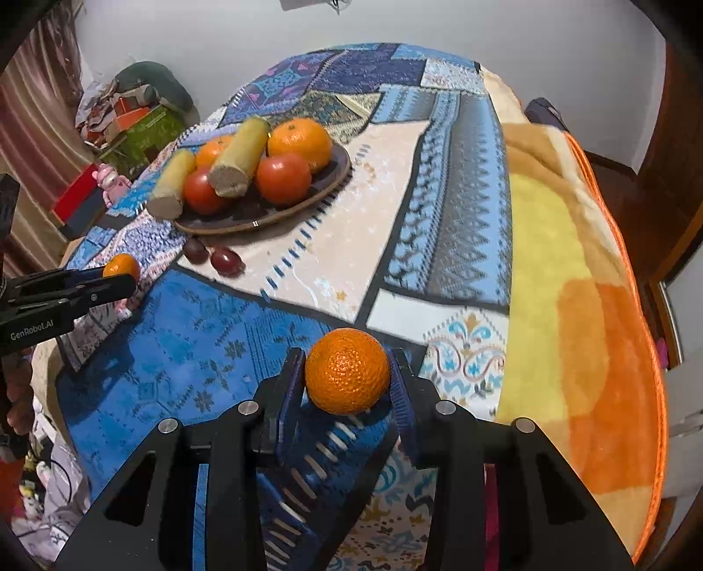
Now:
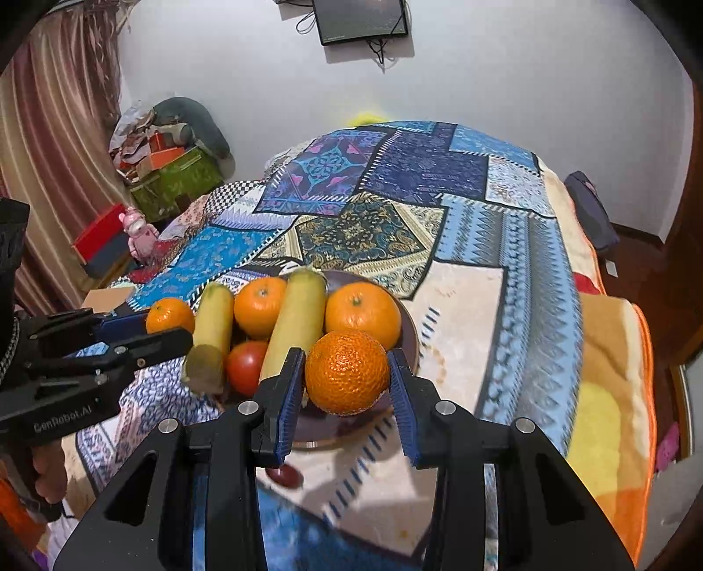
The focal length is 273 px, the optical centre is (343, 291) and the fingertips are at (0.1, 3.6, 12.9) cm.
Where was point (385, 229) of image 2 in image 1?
[327, 110]
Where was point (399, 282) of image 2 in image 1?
[338, 137]
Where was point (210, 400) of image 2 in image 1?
[172, 225]
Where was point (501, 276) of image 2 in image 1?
[428, 124]
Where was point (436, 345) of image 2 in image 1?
[366, 161]
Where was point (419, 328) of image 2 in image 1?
[352, 156]
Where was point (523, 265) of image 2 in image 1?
[450, 118]
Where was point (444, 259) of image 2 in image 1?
[379, 122]
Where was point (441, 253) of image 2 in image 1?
[376, 118]
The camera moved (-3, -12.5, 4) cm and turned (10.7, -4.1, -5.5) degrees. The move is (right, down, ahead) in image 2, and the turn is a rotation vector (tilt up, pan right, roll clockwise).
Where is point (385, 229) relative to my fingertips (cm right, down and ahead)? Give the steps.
Same point in image 1: (327, 110)
Lens distortion: too large to triangulate
Estimated depth ≈ 35.7 cm
Right of the camera ≈ 5.5 cm
Down from the camera ≈ -8.3 cm
Offset = (right, down, depth) - fingertips = (5.5, -8.3, 35.7) - (0.1, 3.6, 12.9) = (5.4, -11.9, 22.8) cm
If I closed now, would that point be between the fingertips? no
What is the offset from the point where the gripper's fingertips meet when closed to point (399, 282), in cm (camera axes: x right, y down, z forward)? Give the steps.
Same point in image 1: (338, 137)
Lens distortion: too large to triangulate
Estimated depth ≈ 30.4 cm
Right of the camera = (x - centre x) × depth / focal length = (399 - 343) × 30.4 / 273 = 6.2 cm
Down from the camera = (y - centre y) × depth / focal length = (282 - 291) × 30.4 / 273 = -1.0 cm
Offset = (right, down, depth) - fingertips = (6.2, -1.0, 30.4) - (0.1, 3.6, 12.9) = (6.1, -4.6, 17.5) cm
If I closed now, would that point be between the fingertips? no
